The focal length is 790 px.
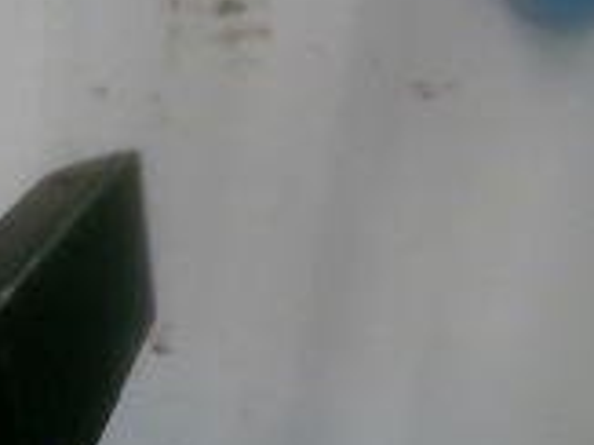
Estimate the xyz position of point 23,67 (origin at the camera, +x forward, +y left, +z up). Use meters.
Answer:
(0.311, 0.106, 0.060)

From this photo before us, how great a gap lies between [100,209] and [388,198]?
0.713ft

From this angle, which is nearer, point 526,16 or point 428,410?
point 526,16

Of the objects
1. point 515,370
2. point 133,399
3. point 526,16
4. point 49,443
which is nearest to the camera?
point 49,443

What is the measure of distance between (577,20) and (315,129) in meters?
0.103

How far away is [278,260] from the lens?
309 millimetres

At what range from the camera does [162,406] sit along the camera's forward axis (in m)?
0.324

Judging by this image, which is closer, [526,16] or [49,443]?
[49,443]

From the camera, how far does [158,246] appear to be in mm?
315

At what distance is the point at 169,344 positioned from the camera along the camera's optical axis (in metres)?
0.320

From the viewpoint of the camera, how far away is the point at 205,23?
0.300 metres

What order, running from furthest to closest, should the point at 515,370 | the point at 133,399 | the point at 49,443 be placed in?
the point at 133,399 → the point at 515,370 → the point at 49,443

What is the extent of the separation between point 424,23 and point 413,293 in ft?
0.336

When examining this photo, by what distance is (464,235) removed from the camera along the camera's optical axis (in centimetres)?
29.9

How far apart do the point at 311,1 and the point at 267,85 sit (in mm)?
36

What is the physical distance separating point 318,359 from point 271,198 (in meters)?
0.065

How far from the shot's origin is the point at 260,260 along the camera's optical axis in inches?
12.22

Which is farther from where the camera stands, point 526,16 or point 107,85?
point 107,85

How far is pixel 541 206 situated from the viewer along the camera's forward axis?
0.965 ft

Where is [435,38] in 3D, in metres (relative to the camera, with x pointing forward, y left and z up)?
(0.290, -0.052, 0.069)

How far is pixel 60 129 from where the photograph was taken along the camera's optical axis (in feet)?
1.027

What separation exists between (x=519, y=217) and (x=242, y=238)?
10.6cm

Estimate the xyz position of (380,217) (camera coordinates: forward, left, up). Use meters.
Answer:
(0.302, -0.032, 0.002)
